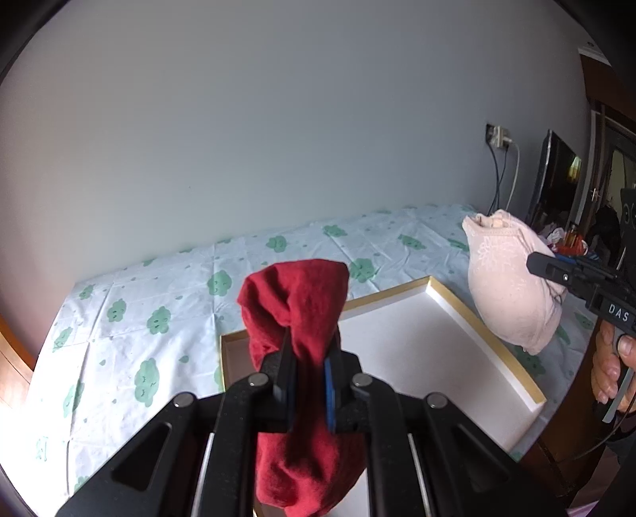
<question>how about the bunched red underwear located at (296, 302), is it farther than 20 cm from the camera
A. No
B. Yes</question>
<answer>A.</answer>
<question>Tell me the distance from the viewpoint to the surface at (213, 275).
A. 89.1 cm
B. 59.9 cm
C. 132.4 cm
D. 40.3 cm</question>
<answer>D.</answer>
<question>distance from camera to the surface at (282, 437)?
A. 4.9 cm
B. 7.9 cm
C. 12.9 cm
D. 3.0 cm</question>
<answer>B.</answer>
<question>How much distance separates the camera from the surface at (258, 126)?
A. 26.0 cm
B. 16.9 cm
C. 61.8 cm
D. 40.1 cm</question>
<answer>D.</answer>
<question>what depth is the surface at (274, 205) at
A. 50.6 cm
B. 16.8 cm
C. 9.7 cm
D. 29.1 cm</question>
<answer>A.</answer>
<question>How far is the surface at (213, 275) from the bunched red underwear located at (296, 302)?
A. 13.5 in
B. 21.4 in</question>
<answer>A.</answer>
